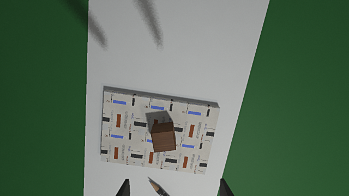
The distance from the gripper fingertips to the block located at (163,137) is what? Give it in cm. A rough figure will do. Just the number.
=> 12
